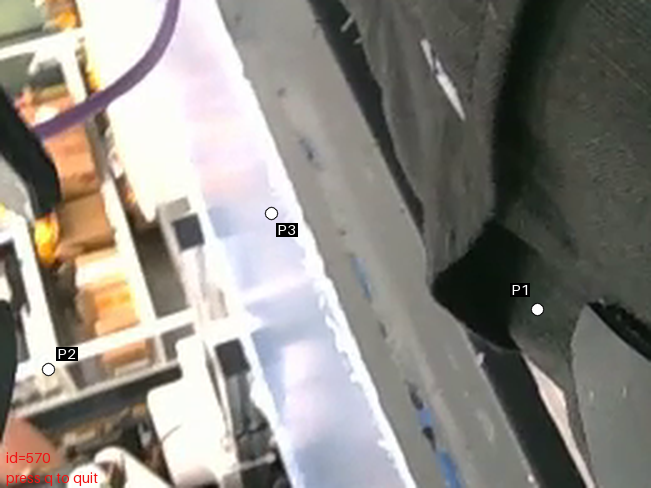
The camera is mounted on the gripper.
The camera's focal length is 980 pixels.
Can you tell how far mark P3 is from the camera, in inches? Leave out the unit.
17.3
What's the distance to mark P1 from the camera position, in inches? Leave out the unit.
6.9
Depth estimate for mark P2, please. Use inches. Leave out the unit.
143.5
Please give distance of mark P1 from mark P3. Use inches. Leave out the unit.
10.8
